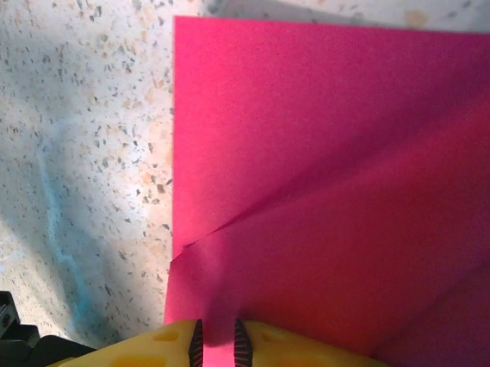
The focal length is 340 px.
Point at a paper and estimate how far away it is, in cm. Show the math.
Location: (331, 213)
Endpoints: (327, 341), (338, 26)
Size in the image = sqrt((338 - 327)**2 + (341 - 26)**2) = 315 px
Actual size ~ 6.0 cm
Depth = focal length * actual size / size in the image = 340 * 6.0 / 315 = 6.5 cm
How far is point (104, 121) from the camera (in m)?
0.108
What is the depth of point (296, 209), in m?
0.067
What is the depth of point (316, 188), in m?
0.063
